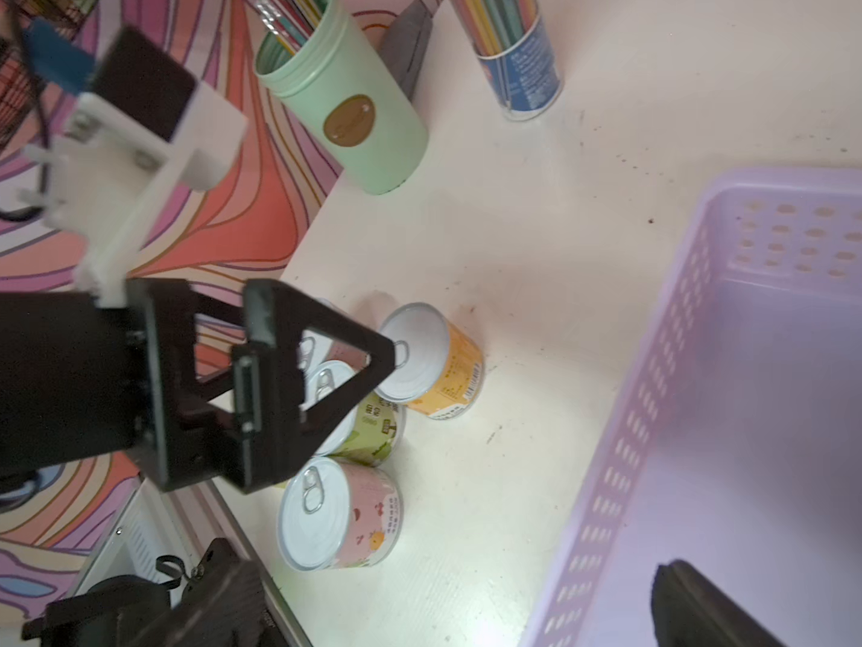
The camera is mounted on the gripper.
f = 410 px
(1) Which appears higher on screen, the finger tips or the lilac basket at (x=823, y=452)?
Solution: the lilac basket at (x=823, y=452)
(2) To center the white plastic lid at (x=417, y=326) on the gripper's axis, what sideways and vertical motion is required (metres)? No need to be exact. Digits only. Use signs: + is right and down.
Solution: -0.04, 0.04
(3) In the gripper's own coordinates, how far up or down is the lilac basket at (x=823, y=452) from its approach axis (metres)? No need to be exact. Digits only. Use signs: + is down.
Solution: 0.06
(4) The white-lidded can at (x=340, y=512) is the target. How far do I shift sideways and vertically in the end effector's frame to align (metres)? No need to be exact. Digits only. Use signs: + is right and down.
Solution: -0.09, 0.14
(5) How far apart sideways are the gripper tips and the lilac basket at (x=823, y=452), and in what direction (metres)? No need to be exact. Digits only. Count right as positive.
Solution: 0.20
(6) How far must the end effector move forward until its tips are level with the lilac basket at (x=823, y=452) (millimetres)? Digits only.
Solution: 116
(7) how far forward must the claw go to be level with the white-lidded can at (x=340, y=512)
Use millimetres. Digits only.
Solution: 149
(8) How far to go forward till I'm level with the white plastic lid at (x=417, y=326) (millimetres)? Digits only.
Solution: 230
